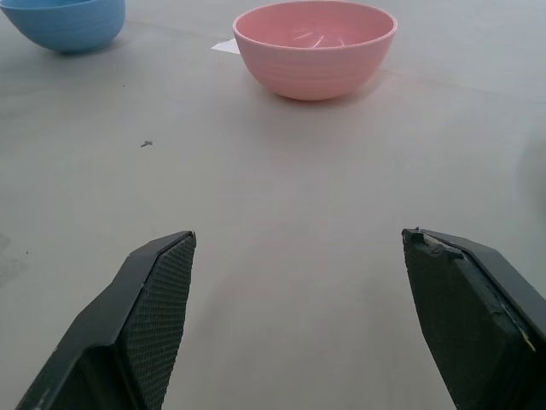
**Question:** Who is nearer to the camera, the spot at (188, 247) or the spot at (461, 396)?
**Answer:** I'd say the spot at (461, 396).

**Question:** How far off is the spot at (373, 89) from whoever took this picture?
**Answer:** I'd estimate 12.2 inches.

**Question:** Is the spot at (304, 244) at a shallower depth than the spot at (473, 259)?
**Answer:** no

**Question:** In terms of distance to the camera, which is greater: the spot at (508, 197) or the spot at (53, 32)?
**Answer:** It's the spot at (53, 32).

